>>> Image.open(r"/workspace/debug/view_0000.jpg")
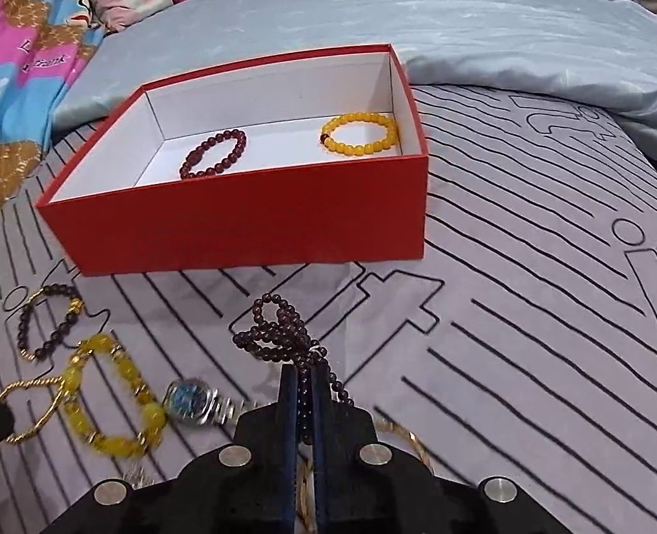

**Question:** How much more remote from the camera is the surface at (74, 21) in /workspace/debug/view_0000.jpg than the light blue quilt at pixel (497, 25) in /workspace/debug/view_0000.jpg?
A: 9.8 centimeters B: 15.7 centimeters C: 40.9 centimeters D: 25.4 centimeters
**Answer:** B

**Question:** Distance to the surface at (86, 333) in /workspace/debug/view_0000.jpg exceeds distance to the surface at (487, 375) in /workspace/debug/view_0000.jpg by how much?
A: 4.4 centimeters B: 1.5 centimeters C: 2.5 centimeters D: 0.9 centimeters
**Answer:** A

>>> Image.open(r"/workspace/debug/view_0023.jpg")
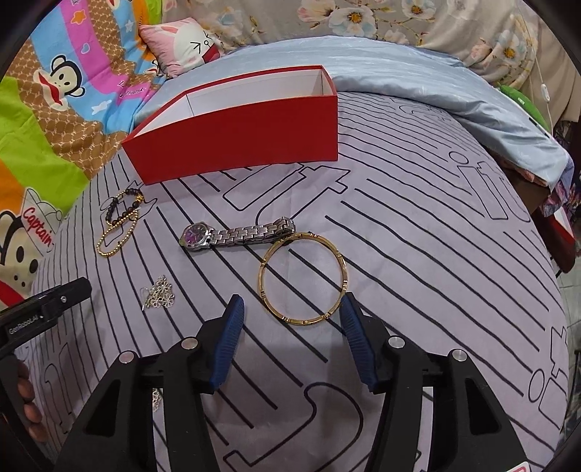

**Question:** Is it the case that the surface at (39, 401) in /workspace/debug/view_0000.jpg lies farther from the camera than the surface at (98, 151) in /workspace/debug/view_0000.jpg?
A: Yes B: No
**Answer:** B

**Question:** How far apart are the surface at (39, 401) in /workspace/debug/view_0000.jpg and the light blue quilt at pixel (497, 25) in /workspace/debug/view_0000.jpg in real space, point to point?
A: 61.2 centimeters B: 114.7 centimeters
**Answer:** A

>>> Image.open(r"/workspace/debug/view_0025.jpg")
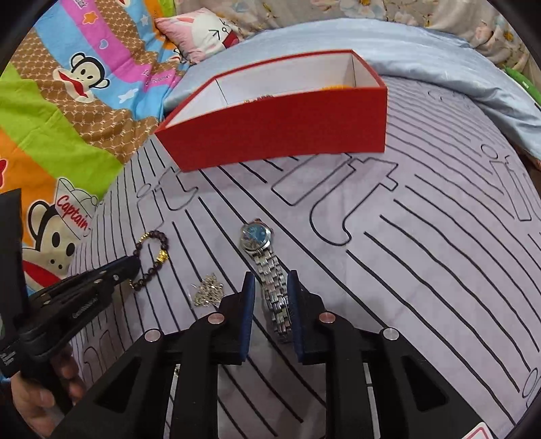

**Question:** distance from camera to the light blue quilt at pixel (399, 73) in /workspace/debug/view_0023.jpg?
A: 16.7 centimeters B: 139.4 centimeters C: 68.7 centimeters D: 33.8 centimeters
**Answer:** D

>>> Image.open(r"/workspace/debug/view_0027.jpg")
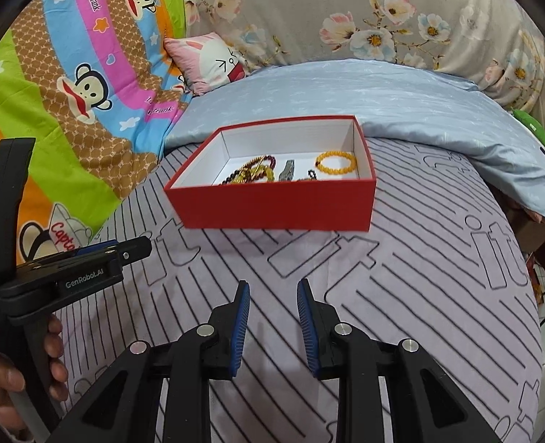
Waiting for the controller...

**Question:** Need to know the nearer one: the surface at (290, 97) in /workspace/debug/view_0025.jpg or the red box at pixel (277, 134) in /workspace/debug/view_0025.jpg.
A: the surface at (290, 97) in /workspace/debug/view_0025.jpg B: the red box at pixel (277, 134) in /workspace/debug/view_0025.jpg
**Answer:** A

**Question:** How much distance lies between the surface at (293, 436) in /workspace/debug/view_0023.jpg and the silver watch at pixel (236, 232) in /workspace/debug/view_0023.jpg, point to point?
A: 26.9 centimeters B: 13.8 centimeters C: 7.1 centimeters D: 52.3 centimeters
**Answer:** B

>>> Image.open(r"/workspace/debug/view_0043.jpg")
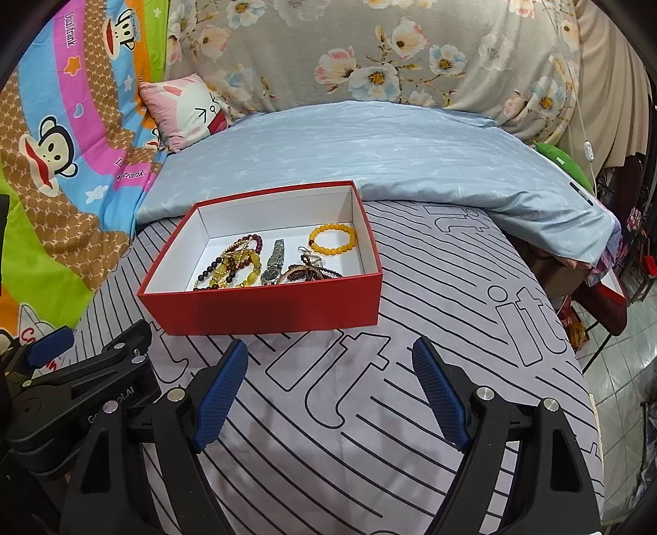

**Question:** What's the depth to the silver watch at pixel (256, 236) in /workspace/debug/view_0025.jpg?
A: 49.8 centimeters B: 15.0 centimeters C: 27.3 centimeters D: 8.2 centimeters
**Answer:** B

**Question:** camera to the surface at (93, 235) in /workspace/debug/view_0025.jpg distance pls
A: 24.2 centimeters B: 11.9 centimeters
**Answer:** A

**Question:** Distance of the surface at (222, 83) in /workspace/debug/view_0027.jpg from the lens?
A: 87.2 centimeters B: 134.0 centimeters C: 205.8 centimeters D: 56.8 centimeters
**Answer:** A

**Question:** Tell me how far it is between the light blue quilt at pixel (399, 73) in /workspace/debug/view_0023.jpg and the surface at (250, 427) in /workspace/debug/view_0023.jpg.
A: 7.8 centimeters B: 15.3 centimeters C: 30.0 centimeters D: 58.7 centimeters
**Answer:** D

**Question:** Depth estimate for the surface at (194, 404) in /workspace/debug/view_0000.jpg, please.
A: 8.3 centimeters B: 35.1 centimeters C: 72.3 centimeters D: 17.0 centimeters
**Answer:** D

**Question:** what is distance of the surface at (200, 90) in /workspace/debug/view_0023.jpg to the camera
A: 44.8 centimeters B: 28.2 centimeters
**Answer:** B

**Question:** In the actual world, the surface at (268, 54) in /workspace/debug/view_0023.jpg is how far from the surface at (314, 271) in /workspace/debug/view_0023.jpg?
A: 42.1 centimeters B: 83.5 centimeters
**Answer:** B

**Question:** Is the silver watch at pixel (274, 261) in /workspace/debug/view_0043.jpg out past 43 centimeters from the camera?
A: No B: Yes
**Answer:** A

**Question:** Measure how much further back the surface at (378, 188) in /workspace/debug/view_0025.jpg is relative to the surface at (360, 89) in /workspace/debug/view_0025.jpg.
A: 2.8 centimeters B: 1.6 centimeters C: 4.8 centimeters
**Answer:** A

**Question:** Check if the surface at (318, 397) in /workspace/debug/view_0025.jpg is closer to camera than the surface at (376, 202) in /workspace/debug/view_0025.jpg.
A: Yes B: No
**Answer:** A

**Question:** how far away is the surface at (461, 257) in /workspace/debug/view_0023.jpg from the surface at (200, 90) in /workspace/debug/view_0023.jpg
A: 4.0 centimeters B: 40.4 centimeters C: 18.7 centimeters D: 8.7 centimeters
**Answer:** B

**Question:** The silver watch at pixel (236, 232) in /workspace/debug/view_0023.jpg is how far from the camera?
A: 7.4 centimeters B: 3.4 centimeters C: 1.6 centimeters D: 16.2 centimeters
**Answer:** D

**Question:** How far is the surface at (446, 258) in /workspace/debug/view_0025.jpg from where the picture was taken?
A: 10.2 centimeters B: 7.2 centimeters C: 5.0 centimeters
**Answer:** A

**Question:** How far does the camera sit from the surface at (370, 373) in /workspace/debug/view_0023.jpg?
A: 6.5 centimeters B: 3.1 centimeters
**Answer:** A

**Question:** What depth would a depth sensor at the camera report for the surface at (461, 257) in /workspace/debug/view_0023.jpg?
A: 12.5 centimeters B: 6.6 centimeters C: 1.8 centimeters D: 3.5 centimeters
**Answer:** A

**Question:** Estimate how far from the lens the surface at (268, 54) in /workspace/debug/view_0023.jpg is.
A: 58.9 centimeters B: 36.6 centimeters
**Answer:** A

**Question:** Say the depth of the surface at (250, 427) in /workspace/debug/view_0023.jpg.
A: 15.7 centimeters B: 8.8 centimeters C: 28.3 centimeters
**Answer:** B

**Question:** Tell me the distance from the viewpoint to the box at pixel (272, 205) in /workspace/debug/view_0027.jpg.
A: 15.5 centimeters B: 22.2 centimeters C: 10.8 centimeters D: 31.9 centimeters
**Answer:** B

